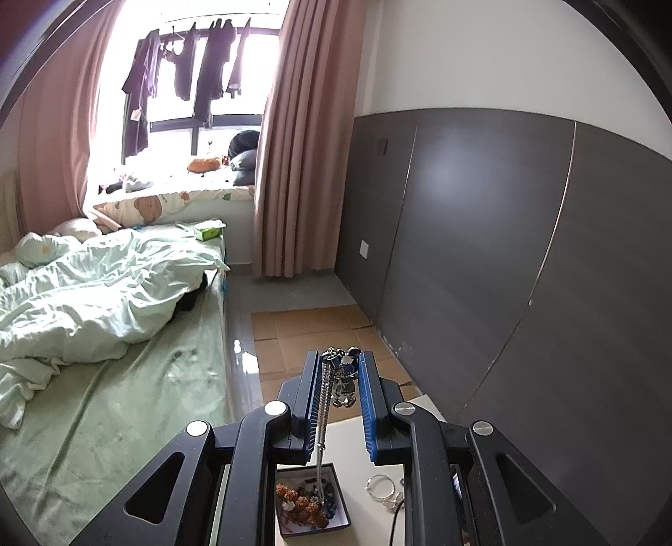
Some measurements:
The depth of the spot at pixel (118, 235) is 86 cm.
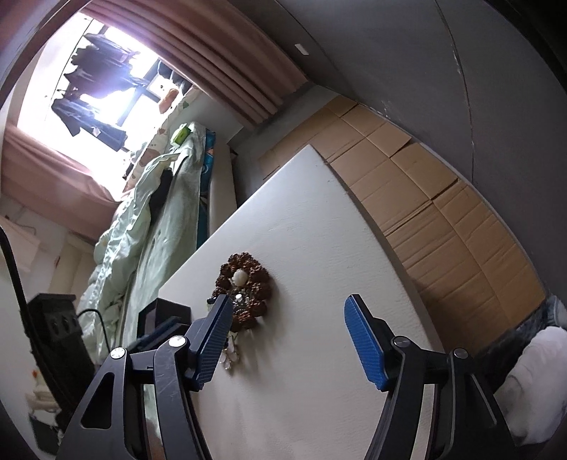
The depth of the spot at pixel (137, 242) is 69 cm.
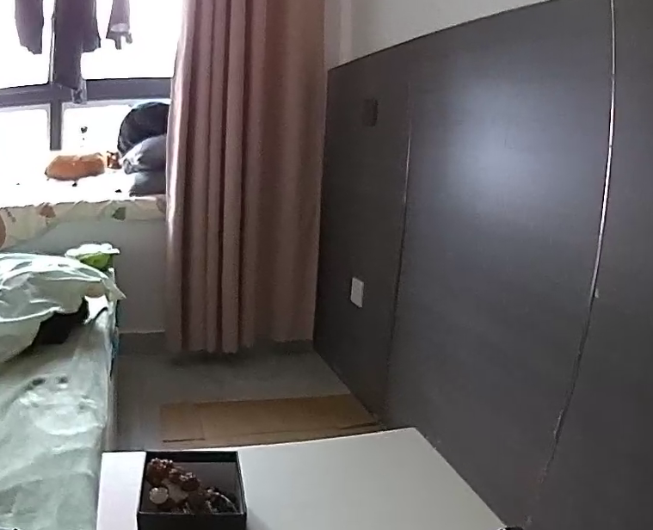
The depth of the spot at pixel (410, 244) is 147 cm.
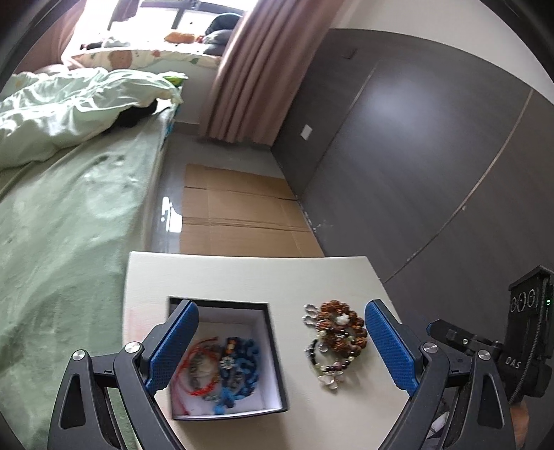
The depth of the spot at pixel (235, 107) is 134 cm.
